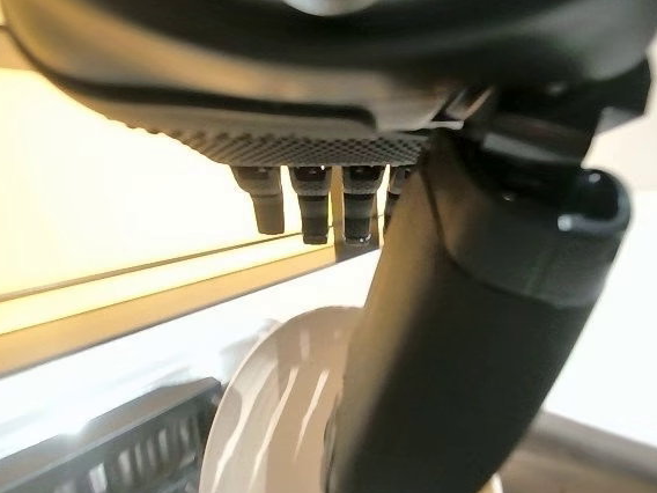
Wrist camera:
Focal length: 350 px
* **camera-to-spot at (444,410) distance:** 6.2 centimetres
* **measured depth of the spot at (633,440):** 18.0 centimetres
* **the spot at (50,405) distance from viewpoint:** 29.4 centimetres
